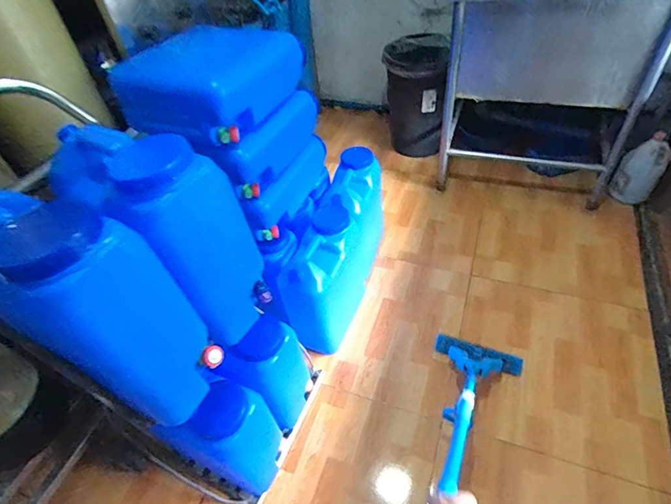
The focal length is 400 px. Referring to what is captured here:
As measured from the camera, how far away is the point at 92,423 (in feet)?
4.008

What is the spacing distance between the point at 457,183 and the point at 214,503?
73.16 inches

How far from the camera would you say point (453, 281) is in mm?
1744

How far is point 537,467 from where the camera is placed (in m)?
1.210

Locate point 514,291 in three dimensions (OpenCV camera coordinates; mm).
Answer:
(746, 162, 1668)

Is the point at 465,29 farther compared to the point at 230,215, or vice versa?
the point at 465,29

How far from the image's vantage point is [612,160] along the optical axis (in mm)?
1712

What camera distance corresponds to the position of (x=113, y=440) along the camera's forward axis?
1.224 metres

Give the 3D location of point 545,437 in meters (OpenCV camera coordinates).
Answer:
(0.660, 0.580, 1.258)

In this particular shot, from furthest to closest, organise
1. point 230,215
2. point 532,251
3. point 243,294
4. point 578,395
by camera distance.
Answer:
point 532,251, point 578,395, point 243,294, point 230,215

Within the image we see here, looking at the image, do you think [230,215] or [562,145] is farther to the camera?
[562,145]

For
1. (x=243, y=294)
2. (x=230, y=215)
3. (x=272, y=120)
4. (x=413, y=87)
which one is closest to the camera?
(x=230, y=215)

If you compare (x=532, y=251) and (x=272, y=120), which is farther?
(x=532, y=251)

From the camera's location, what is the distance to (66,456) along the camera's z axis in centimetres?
120.2

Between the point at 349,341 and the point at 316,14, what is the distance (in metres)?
2.097

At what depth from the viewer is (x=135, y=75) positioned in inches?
36.75

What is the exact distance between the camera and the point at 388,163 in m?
2.462

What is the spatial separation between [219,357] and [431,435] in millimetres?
815

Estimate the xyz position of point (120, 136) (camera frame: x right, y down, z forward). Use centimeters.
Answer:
(-38.2, -20.5, 71.4)

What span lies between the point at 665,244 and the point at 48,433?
2453 millimetres

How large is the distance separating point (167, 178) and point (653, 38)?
173.6cm

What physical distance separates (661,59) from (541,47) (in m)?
0.403

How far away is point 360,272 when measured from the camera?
5.350 ft
